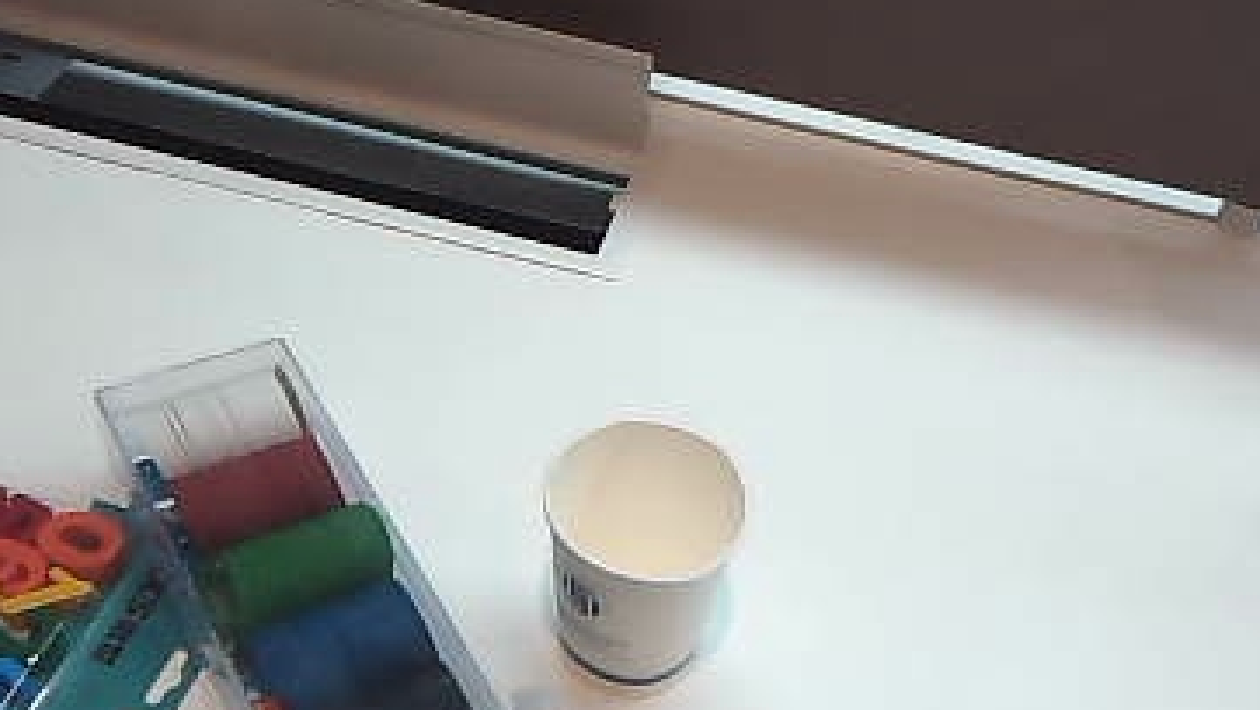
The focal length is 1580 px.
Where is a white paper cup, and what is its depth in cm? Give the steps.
Pixel: (642, 495)
Endpoints: (643, 422), (643, 683)
Size in the image = 683 - 422 = 261 px
True size ~ 9.6 cm
Distance from the camera = focal length * true size / size in the image = 1580 * 9.6 / 261 = 58.1 cm
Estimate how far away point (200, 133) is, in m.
0.796
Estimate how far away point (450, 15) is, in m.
0.806
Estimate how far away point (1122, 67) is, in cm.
78.0
